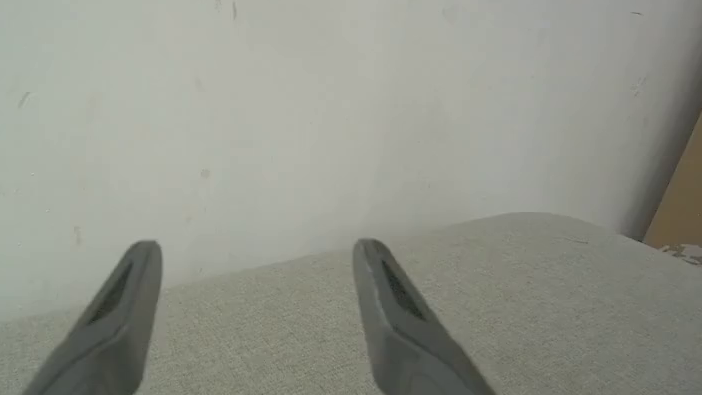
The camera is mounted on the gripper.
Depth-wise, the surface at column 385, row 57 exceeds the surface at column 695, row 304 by 15.1 centimetres.
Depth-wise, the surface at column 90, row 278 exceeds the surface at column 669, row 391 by 14.2 centimetres.
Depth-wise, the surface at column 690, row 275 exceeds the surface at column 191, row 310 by 12.5 centimetres.
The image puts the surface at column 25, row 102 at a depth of 35.8 centimetres.
